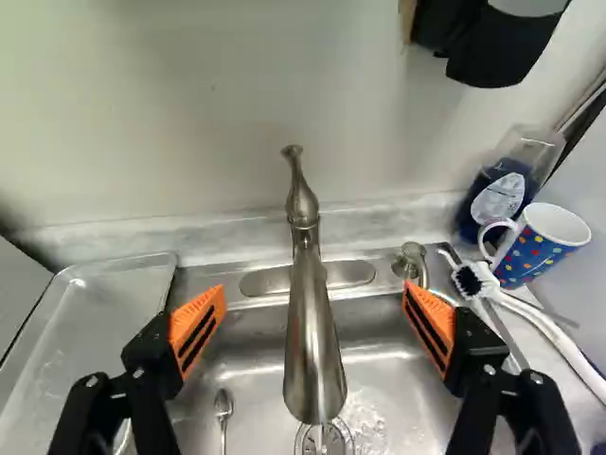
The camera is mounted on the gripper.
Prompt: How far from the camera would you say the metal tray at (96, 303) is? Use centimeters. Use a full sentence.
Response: The estimated depth of the metal tray at (96, 303) from the camera is 39.3 centimeters.

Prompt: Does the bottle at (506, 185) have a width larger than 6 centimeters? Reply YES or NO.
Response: YES.

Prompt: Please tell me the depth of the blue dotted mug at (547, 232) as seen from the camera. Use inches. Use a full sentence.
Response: From the viewpoint of this photo, the blue dotted mug at (547, 232) is 12.6 inches away.

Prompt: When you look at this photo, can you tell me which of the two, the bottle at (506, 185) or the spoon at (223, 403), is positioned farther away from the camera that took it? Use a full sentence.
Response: Between the bottle at (506, 185) and the spoon at (223, 403), the object deeper in the scene is the spoon.

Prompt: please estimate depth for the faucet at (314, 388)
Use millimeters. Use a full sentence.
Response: The range from the camera to the faucet at (314, 388) is 162 millimeters.

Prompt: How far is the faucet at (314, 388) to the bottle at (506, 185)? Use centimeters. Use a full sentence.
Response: The vector from the faucet at (314, 388) to the bottle at (506, 185) has a length of 40.4 centimeters.

